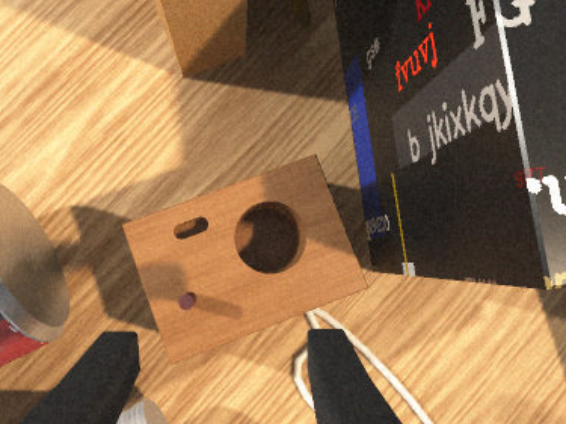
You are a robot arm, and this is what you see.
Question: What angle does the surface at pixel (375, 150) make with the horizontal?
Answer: 90 degrees

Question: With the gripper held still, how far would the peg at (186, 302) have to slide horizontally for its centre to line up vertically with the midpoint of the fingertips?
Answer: 0.016 meters

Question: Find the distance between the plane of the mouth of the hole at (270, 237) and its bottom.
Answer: 0.029 meters

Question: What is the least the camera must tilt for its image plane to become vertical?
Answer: 83 degrees

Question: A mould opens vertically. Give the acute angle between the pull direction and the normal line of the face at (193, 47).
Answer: 90 degrees

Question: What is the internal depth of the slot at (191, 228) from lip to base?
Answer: 0.008 meters

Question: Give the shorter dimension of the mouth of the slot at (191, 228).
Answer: 0.006 meters

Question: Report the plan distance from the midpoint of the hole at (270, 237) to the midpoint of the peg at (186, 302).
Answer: 0.038 meters

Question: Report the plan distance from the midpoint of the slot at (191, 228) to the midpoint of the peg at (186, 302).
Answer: 0.026 meters

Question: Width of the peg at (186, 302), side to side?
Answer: 0.005 meters

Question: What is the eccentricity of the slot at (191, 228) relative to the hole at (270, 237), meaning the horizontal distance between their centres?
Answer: 0.030 meters

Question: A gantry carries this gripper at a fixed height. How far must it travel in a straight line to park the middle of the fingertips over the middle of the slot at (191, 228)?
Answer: 0.036 meters

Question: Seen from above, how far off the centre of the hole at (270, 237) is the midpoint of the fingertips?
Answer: 0.034 meters

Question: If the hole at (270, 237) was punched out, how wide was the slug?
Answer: 0.027 meters

